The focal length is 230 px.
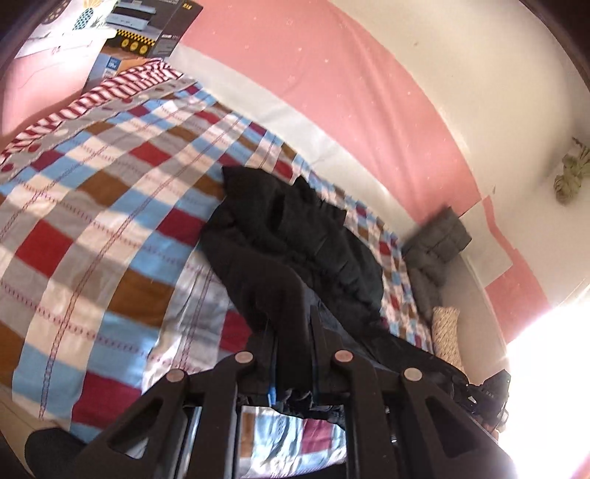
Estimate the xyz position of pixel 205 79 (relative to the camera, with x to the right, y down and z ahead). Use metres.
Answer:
(-0.332, -0.665, 0.638)

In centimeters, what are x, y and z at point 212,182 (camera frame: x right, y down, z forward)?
(-17.7, -15.6, 46.9)

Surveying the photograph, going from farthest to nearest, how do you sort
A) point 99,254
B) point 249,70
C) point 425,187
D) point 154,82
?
1. point 425,187
2. point 249,70
3. point 154,82
4. point 99,254

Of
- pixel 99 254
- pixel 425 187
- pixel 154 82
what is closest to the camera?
pixel 99 254

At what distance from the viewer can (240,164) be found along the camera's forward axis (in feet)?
1.950

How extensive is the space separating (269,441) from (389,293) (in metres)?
0.738

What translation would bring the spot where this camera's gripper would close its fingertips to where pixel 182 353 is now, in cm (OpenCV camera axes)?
(-13.3, 8.9, 10.2)

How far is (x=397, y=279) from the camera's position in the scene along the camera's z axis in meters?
0.957

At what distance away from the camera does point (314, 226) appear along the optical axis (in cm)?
49.8

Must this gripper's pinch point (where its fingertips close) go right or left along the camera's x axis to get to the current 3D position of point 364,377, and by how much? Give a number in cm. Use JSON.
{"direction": "right", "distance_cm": 2.4}

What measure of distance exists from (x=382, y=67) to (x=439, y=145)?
45.4 centimetres

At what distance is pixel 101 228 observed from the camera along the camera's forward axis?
22.8 cm

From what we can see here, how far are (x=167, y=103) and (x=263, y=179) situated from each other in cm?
38.4

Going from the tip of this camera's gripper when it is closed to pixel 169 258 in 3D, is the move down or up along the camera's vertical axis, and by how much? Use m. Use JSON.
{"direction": "up", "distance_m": 0.026}

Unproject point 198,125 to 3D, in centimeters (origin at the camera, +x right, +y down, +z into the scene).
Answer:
(-26.4, -35.8, 53.1)

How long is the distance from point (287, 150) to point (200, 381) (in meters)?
0.888

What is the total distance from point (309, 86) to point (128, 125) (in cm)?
64.9

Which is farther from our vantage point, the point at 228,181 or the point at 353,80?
the point at 353,80

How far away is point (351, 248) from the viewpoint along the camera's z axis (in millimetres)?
555

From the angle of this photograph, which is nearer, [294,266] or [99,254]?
[99,254]

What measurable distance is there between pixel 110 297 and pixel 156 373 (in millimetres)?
102

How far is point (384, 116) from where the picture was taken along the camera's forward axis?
2.480ft

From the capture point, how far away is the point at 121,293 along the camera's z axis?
21.3cm

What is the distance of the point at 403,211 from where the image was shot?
1.095 metres

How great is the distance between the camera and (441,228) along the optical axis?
3.514 ft

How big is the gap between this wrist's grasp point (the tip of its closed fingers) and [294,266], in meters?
0.324

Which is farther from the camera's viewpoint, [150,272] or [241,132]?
[241,132]
